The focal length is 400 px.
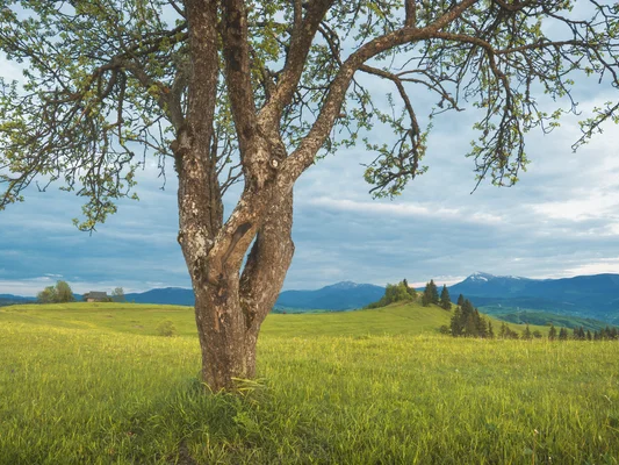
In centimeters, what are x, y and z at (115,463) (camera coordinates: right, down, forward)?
(-233, 277, 479)

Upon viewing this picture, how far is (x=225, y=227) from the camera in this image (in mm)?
6181

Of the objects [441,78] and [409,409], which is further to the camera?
[441,78]

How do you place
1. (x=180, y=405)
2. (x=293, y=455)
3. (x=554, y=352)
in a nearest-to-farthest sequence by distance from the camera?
(x=293, y=455) < (x=180, y=405) < (x=554, y=352)

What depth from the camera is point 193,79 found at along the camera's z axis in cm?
690

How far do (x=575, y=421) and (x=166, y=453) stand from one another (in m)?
5.88

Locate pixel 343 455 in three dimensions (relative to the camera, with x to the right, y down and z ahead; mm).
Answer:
(409, 2719, 4898)

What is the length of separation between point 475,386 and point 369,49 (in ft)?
25.0

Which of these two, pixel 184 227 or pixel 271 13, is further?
pixel 271 13

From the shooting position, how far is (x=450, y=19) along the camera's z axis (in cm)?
880

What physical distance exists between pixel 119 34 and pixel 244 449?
9.39 m

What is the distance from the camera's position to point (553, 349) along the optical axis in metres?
15.5

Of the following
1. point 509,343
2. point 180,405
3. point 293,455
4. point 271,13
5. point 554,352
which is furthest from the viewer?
point 509,343

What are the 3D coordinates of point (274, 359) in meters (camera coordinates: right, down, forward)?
(-1.10, 4.00, 12.59)

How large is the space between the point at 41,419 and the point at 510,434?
7021 millimetres

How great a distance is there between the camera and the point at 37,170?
33.5 feet

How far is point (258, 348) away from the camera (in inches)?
674

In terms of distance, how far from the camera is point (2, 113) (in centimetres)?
971

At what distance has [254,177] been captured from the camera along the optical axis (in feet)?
21.5

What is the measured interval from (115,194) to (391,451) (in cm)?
1040

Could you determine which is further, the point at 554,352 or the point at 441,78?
the point at 554,352

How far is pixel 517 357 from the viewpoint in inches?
550

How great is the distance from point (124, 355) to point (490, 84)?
15.6m
